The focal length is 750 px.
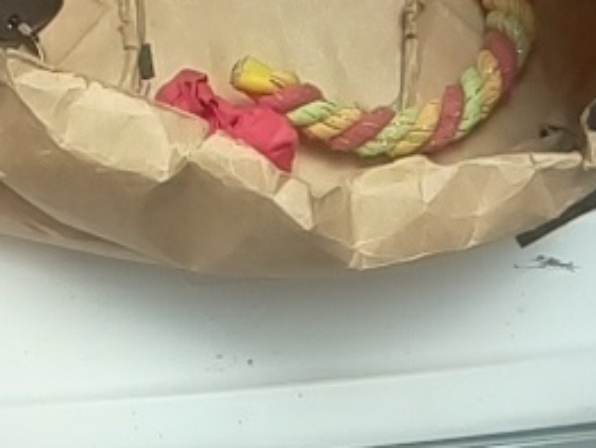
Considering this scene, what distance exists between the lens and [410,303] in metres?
0.295

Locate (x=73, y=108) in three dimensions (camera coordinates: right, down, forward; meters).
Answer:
(-0.055, -0.029, 0.181)

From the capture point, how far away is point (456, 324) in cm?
29.7

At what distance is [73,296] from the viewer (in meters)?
0.279

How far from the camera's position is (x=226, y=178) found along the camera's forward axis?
18.2 cm

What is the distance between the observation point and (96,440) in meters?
0.273

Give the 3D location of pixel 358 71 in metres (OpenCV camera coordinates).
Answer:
(0.024, -0.060, 0.307)

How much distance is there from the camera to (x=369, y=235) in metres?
0.195

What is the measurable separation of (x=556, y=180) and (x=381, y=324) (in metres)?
0.105

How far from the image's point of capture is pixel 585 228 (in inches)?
12.14

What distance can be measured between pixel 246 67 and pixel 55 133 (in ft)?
0.351

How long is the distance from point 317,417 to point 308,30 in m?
0.151

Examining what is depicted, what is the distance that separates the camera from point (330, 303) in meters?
0.291

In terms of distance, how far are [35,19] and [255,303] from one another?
141mm

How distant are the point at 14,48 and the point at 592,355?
0.832ft

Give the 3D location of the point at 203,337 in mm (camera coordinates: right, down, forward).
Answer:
(-35, 43, 283)

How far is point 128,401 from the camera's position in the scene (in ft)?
0.907

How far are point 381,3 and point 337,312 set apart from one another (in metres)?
0.125
